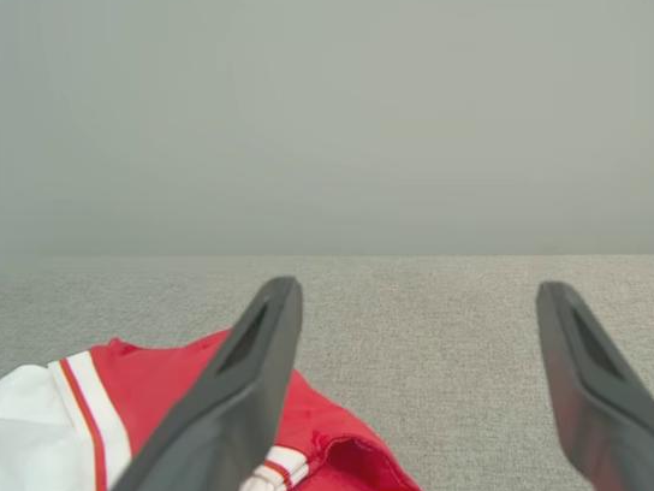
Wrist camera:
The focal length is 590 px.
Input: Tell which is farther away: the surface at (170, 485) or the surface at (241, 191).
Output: the surface at (241, 191)
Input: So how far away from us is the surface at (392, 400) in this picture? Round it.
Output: ~0.32 m
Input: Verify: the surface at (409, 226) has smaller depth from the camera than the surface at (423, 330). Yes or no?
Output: no
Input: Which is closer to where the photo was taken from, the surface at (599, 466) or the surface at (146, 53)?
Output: the surface at (599, 466)
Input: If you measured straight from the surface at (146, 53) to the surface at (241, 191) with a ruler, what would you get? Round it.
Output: ~0.19 m
